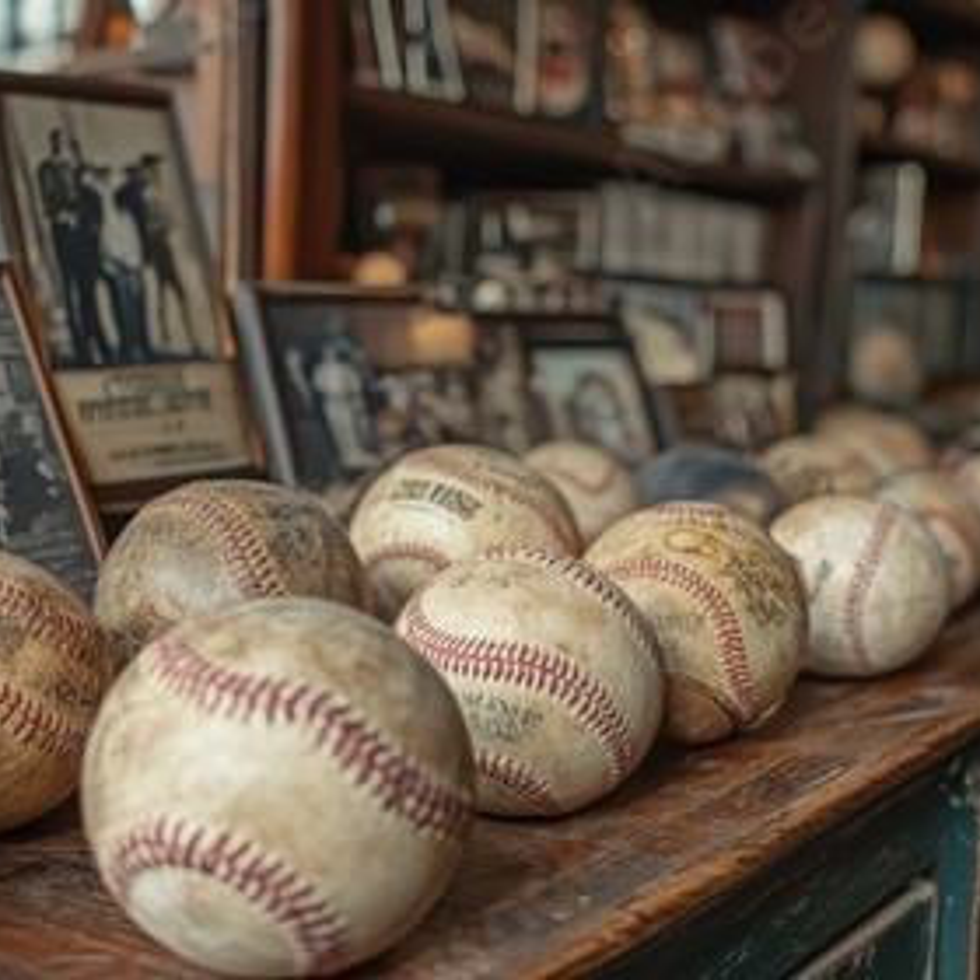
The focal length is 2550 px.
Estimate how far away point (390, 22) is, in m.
1.06
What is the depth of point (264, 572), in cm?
70.3
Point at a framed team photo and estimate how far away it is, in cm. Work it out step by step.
Position in the image: (117, 278)
Opposite edges: (43, 78), (187, 477)
Apparent size = √((187 − 43)² + (477 − 78)²) = 424 px
True size ≈ 14.4 cm
Depth = focal length × true size ÷ apparent size = 2550 × 14.4 ÷ 424 = 86.6 cm
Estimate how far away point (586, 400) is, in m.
1.07
